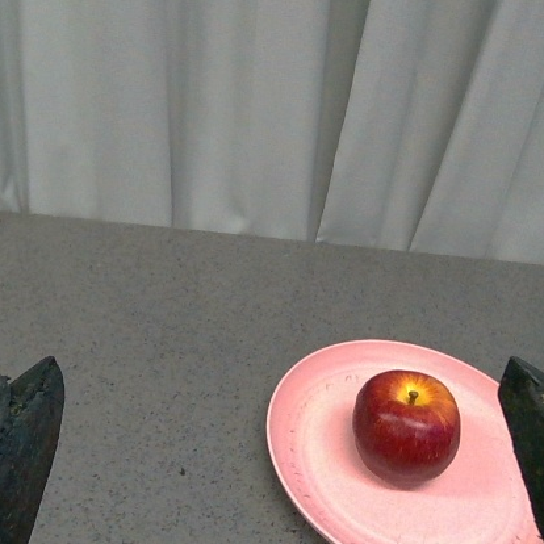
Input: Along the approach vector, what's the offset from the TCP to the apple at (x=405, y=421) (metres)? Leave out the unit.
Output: 0.188
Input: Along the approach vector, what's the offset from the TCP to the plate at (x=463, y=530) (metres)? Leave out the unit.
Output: 0.154
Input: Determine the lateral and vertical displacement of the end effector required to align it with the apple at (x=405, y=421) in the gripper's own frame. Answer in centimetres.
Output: right: 11.5 and down: 20.2
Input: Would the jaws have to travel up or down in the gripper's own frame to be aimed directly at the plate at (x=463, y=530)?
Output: down
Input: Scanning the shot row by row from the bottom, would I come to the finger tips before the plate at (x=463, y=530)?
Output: no
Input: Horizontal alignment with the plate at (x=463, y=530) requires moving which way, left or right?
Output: right
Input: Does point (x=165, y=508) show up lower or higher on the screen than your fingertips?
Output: lower
